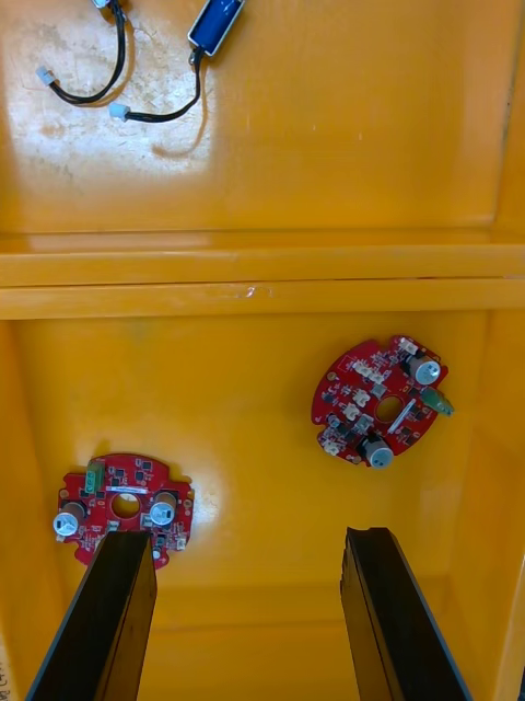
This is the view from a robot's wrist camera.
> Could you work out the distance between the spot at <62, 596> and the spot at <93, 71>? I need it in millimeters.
Estimated: 355 mm.
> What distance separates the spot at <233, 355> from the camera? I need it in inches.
The camera is 10.7 in from the spot at <233, 355>.
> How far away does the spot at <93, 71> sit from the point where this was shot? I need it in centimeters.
The camera is 22.5 cm from the spot at <93, 71>.
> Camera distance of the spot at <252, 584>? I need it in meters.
Around 0.329 m.
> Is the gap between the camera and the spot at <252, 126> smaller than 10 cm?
no
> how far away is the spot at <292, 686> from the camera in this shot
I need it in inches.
Roughly 12.4 in.
